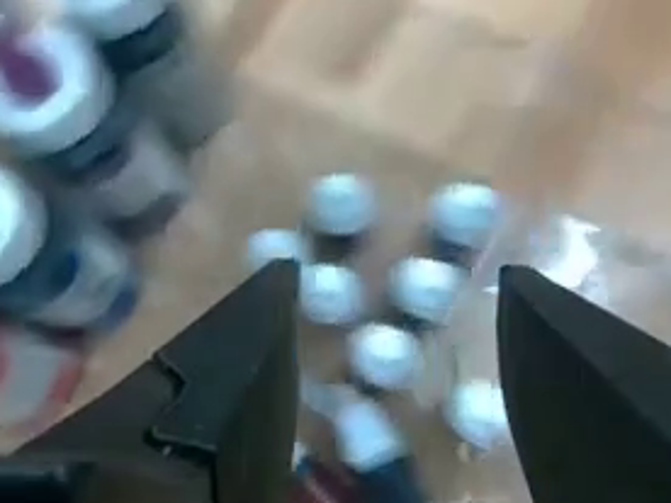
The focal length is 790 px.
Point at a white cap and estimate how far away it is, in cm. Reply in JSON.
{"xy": [424, 280], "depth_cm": 22.5}
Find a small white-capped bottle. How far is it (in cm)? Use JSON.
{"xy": [35, 268], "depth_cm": 19.4}
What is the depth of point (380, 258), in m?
0.27
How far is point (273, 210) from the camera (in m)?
0.28
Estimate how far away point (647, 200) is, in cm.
27.5
